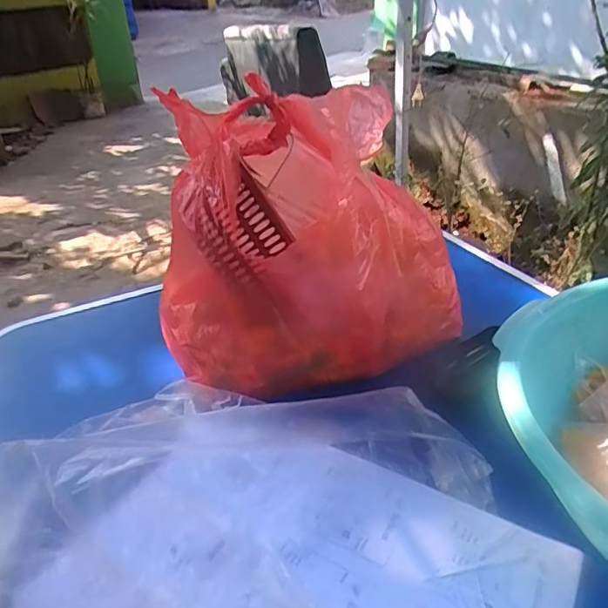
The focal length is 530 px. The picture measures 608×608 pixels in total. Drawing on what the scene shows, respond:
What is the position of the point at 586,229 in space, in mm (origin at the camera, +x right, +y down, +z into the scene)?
(627, -165, 1180)

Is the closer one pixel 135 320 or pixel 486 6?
pixel 135 320

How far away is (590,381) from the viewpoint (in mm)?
410

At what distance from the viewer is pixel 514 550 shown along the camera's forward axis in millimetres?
346

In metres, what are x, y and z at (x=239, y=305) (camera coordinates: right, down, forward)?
(-0.057, 0.001, 0.463)

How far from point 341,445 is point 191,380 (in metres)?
0.15

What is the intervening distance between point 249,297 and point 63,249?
2007mm

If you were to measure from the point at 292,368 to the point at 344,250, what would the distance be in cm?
12.6

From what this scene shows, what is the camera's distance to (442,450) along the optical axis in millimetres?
404

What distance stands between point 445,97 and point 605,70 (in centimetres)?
96.6

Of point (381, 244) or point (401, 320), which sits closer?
point (381, 244)

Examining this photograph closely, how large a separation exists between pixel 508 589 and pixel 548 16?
193.0 cm

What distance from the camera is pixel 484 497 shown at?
374 mm

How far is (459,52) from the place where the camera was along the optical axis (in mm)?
2091

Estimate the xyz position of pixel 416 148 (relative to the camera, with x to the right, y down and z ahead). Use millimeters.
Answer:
(461, -635, 2173)

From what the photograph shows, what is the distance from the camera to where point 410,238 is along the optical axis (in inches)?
18.73

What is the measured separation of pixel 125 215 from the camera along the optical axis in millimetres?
2478

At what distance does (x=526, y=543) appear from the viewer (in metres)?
0.35

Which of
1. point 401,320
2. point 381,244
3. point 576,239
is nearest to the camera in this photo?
point 381,244

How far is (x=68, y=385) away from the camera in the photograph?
0.53 metres

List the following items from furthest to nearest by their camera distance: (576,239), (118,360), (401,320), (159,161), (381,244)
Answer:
(159,161), (576,239), (118,360), (401,320), (381,244)

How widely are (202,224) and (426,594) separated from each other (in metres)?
0.31

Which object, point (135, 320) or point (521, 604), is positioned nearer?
point (521, 604)
